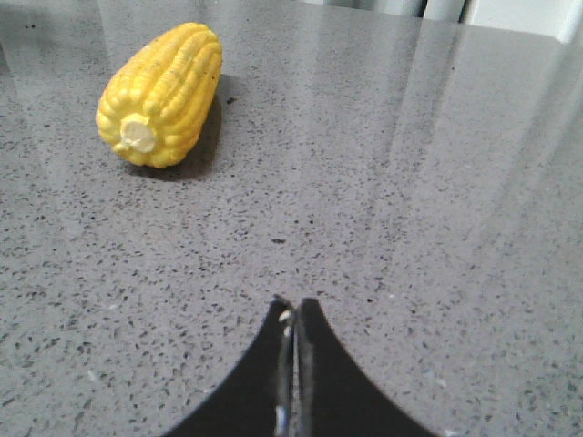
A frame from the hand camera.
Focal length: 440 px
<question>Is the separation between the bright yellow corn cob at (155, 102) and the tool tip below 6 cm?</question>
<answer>No</answer>
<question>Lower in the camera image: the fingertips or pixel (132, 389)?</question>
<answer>Pixel (132, 389)</answer>
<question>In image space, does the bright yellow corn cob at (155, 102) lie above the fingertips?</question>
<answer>Yes</answer>
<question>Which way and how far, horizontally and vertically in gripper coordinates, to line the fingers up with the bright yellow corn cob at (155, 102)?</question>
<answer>6.5 cm to the left, 4.4 cm up</answer>
